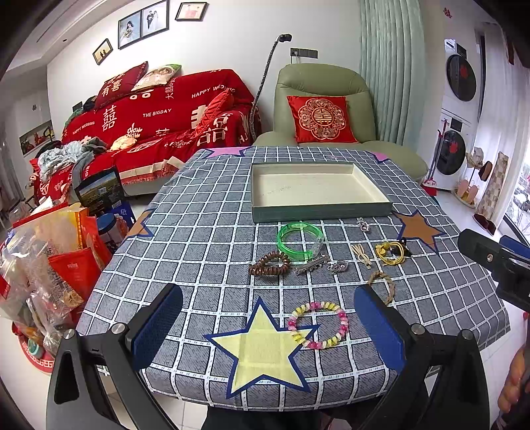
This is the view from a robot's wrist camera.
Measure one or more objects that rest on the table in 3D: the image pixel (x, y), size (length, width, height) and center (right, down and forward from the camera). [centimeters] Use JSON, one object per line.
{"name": "brown braided bracelet", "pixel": [260, 268], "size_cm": [5.7, 3.4, 1.7], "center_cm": [0.7, 7.1, 27.7]}

